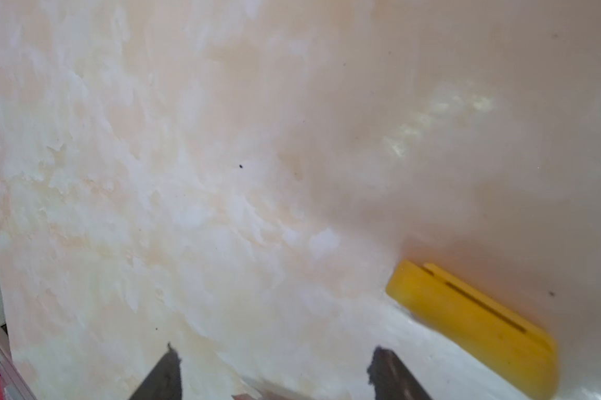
To tow the yellow cap located at x=512, y=346 toward the nearer side edge of the picture, do you pull it right? Yes.
If this photo were flipped top to bottom, which half would the yellow cap located at x=512, y=346 appear in, left or right? Right.
